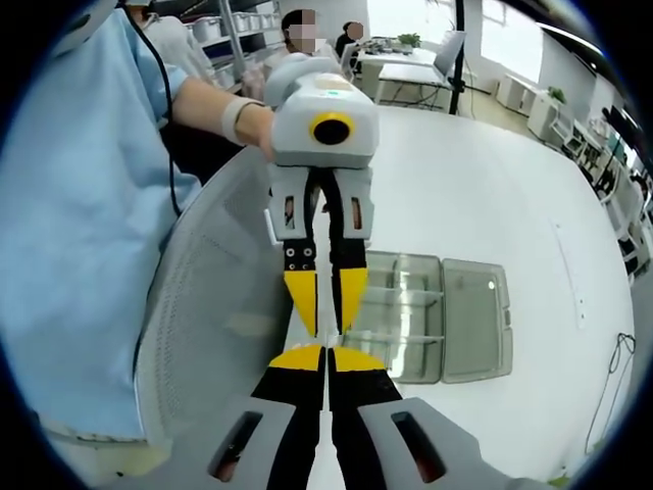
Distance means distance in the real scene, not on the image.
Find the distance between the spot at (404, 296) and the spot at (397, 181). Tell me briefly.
25.2cm

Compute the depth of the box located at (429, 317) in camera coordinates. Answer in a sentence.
The depth is 26.0cm.

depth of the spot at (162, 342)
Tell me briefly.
Roughly 16.5cm from the viewpoint.

